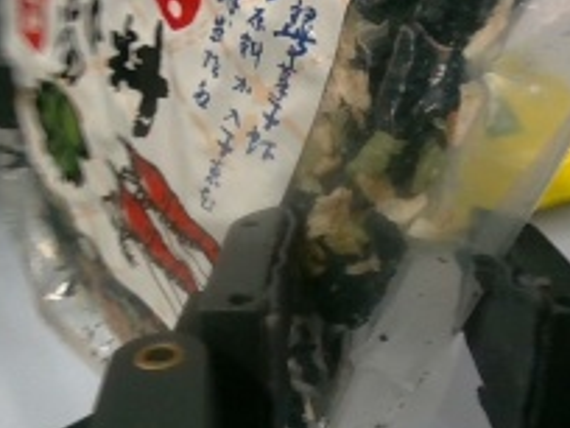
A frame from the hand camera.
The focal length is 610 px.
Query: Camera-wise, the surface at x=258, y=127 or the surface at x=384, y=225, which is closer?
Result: The surface at x=384, y=225
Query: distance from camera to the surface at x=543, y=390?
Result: About 2.9 in
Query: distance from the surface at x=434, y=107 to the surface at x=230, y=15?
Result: About 2.1 in
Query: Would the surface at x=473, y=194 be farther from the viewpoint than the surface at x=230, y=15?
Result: No
